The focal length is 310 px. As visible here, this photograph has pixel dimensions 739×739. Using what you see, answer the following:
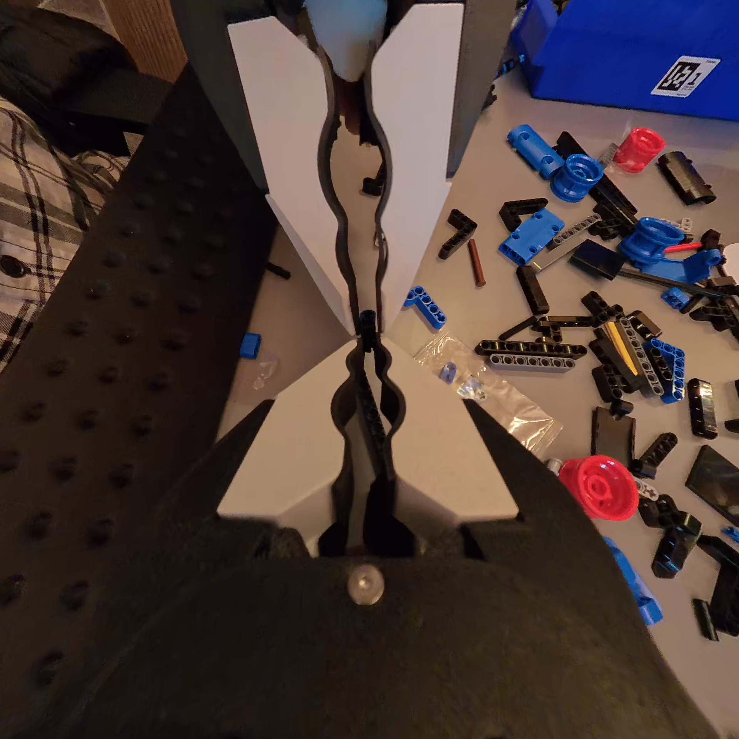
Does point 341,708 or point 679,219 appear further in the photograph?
point 679,219

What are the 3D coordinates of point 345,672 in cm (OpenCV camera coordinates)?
(-0.3, 4.0, 4.1)

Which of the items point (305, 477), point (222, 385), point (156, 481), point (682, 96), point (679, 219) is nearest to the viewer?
point (305, 477)

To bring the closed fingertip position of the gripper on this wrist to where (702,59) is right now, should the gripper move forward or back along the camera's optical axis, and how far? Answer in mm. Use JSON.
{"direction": "forward", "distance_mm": 129}

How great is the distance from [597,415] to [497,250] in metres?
0.132

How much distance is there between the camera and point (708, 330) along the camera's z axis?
225mm

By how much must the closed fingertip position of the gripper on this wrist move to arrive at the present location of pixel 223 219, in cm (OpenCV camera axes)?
(-9.0, -7.7, 3.8)

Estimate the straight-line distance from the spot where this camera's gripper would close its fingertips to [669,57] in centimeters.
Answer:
39.9

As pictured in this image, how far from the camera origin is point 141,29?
0.455 meters

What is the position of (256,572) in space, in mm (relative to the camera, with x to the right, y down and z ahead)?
(-18, 33, 51)

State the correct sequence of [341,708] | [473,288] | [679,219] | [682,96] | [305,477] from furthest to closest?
[682,96] > [679,219] > [473,288] > [305,477] > [341,708]

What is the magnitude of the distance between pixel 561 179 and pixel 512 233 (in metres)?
0.081

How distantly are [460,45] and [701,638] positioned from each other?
268 millimetres

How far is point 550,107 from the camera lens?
0.309m

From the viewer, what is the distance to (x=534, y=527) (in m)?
0.062

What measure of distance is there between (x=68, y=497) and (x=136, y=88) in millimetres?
499

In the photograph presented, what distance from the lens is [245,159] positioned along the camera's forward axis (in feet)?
0.332

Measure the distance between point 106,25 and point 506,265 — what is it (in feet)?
2.499

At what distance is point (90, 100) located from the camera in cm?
37.3

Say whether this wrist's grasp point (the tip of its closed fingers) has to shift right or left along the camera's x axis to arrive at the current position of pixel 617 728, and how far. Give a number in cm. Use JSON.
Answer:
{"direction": "right", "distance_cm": 2.9}

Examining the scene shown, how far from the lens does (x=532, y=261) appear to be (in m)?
0.230

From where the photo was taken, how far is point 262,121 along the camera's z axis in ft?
0.315

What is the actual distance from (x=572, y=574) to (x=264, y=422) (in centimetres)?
7.5

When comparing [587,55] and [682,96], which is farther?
[682,96]

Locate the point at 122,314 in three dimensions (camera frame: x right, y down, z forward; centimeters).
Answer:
(-12.8, -2.9, 16.0)

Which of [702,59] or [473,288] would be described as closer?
[473,288]

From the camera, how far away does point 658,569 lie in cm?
15.9
